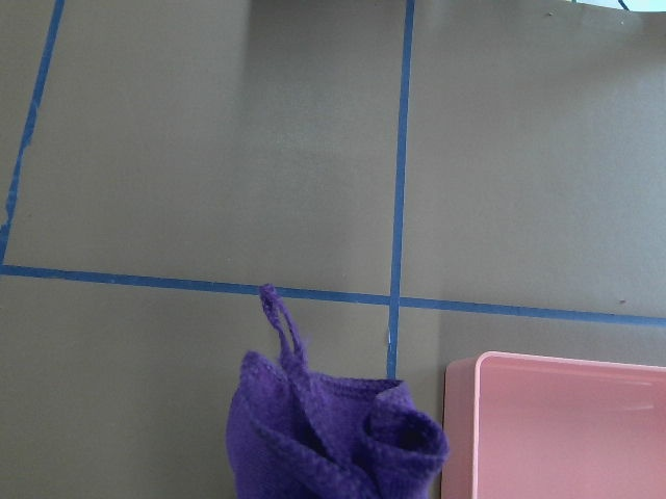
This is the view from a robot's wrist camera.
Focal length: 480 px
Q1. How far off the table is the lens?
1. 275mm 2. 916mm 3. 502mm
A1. 3. 502mm

